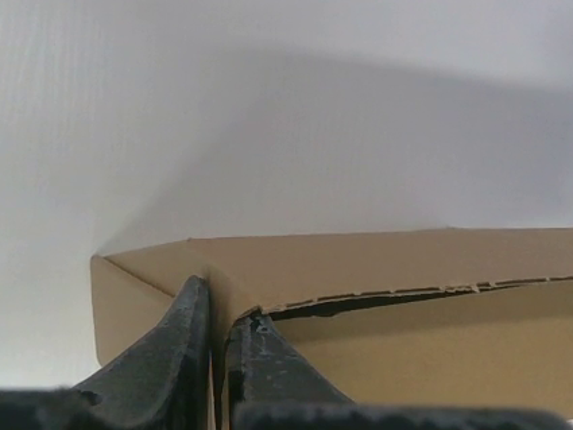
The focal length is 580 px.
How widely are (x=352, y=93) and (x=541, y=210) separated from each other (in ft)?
0.625

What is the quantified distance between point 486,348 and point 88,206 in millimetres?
218

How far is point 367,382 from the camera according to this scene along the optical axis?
19.4 centimetres

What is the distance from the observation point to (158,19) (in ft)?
1.101

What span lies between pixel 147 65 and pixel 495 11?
27.0 centimetres

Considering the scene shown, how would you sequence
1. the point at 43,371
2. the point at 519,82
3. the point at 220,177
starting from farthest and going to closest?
the point at 519,82 → the point at 220,177 → the point at 43,371

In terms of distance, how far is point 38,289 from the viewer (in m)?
0.309

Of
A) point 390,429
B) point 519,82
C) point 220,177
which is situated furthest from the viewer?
point 519,82

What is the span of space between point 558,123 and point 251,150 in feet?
0.875

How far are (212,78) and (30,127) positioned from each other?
4.28 inches

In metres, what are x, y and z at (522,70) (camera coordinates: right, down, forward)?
(0.181, -0.111, 0.458)

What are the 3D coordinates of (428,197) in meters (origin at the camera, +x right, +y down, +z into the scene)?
(0.100, -0.012, 0.421)

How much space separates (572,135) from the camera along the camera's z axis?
0.483 metres

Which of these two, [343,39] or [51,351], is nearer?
[51,351]

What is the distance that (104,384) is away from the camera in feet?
0.262

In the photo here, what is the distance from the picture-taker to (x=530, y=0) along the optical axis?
461 mm

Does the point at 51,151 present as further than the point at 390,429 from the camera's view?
Yes

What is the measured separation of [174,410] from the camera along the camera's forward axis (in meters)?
0.069

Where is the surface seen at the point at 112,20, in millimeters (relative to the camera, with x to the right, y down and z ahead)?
(-99, -110, 324)

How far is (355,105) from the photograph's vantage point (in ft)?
1.293

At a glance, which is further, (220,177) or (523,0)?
(523,0)

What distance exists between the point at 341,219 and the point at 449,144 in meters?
0.104

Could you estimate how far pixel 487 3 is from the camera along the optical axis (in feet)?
1.452
